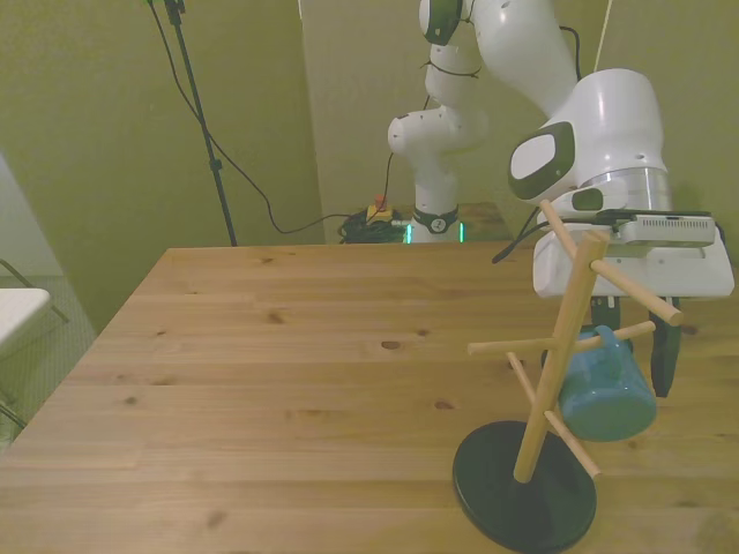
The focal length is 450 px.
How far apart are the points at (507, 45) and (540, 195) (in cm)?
23.2
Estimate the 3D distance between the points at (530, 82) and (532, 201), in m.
0.208
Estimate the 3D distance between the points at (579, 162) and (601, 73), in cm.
9.8
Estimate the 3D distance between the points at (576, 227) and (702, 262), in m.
0.134
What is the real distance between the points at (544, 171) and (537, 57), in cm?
20.9
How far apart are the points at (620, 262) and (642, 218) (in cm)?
4.9
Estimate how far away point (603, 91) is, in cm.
48.4
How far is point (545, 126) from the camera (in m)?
0.529
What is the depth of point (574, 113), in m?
0.513
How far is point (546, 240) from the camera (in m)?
0.459
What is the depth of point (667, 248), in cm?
46.6
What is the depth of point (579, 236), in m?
0.462
